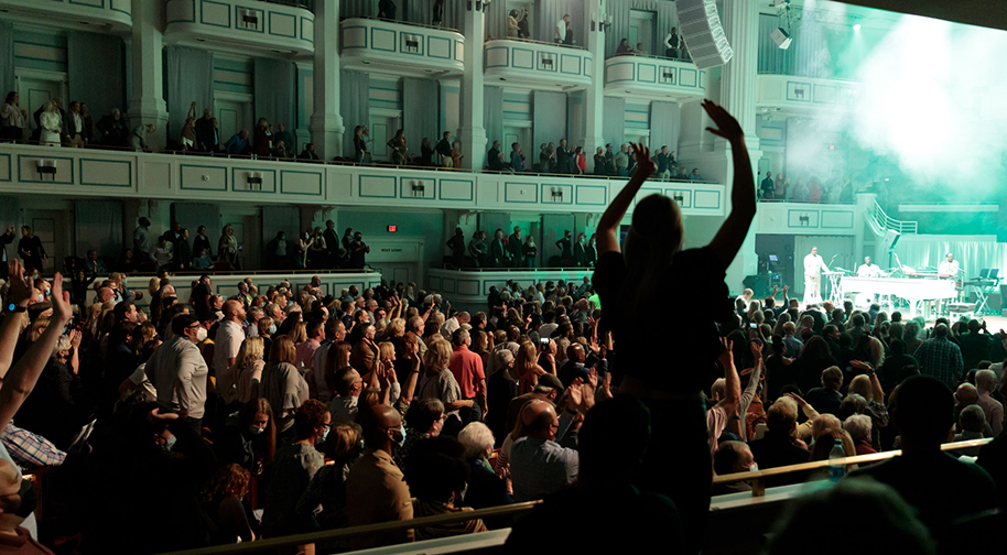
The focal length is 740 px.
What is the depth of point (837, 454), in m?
3.248
